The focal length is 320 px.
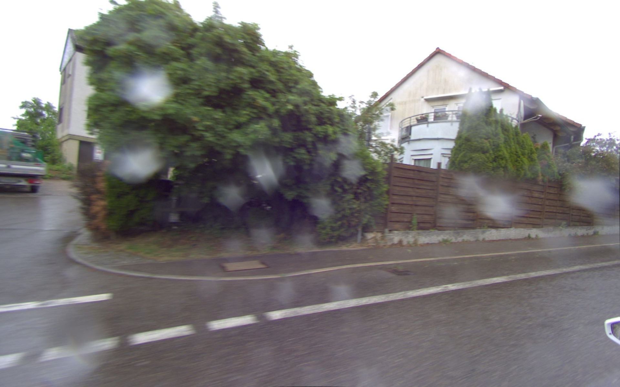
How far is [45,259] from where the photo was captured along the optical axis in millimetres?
5732

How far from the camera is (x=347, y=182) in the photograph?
7.64 m

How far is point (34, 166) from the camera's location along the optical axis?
1206 cm

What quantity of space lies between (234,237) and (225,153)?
2.74m

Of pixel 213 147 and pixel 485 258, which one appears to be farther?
pixel 485 258

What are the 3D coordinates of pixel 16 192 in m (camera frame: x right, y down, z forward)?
(-11.48, -0.14, 12.32)

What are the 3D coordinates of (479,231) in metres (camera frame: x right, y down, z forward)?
(5.34, 1.10, 10.18)

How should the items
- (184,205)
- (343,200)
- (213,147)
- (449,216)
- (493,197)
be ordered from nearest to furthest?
(213,147)
(343,200)
(184,205)
(449,216)
(493,197)

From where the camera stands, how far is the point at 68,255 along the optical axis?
19.6 feet

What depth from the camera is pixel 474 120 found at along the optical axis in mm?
10436

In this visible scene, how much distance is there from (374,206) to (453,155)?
4583 mm

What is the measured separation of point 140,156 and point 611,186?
16.3 meters

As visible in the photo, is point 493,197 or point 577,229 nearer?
point 493,197

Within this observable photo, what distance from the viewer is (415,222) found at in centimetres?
914

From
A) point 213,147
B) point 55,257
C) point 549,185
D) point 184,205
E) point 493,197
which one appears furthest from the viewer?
point 549,185

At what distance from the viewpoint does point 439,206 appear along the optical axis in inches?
377

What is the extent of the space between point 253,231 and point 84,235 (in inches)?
160

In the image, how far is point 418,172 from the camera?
914 centimetres

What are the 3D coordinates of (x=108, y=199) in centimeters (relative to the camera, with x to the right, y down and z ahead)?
(-428, 7, 668)

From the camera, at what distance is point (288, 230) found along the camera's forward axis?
8402 mm

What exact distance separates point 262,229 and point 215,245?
141 cm

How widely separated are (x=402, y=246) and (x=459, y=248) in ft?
5.06
